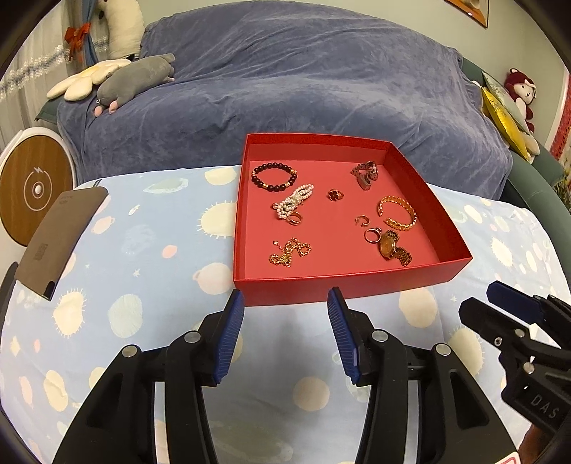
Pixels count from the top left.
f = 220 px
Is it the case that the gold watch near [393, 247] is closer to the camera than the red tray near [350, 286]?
nope
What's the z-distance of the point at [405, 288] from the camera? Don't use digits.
twenty centimetres
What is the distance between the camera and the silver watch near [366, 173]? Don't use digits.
thirty-two centimetres
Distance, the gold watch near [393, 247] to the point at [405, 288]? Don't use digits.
five centimetres
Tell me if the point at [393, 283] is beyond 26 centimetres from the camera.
nope
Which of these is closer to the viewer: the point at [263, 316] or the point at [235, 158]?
the point at [263, 316]
